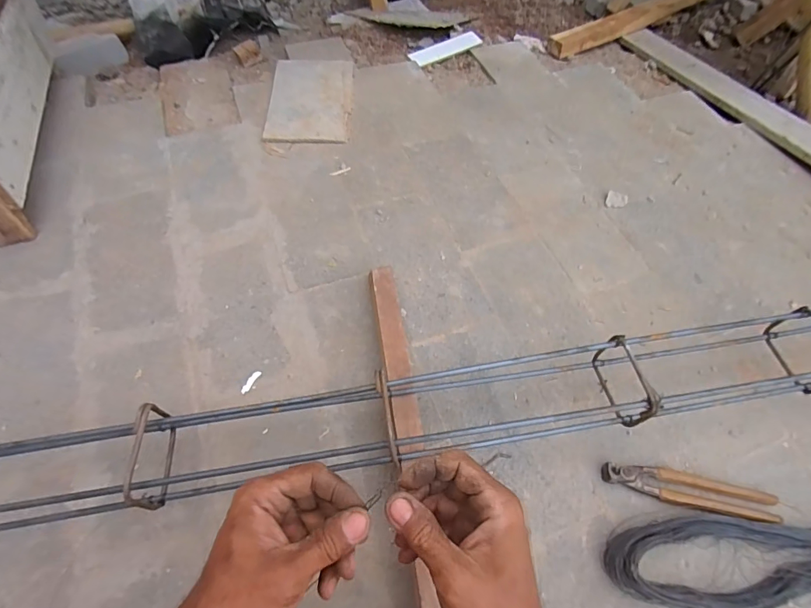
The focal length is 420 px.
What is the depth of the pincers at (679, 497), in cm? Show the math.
Endpoints: (601, 477), (779, 515)
Actual span ≈ 23.6 cm
Span in pixels = √((779 − 601)² + (515 − 477)²) = 182 px
Distance = focal length × actual span ÷ span in pixels = 420 × 23.6 ÷ 182 = 54.5 cm
